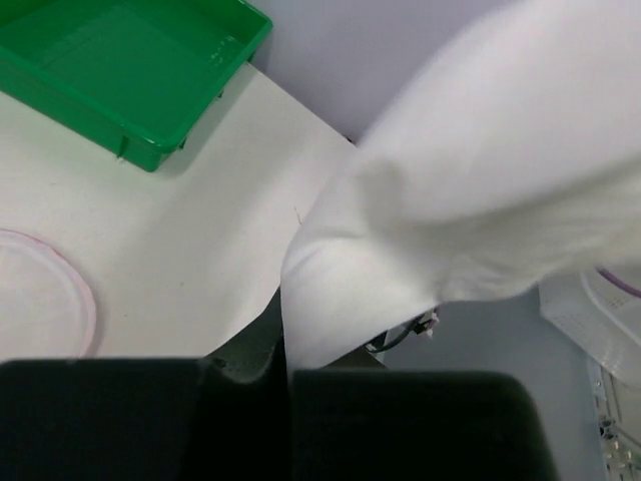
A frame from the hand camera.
Of the spot at (513, 308) and the spot at (86, 285), the one in front from the camera's view is the spot at (86, 285).
Comparing the spot at (328, 30) and the spot at (366, 462), the smaller distance from the camera belongs to the spot at (366, 462).
The distance separating the spot at (123, 350) and the spot at (366, 462) is roughly 14.1 inches.
The distance from the camera to the spot at (123, 350) comes out to 13.2 inches.
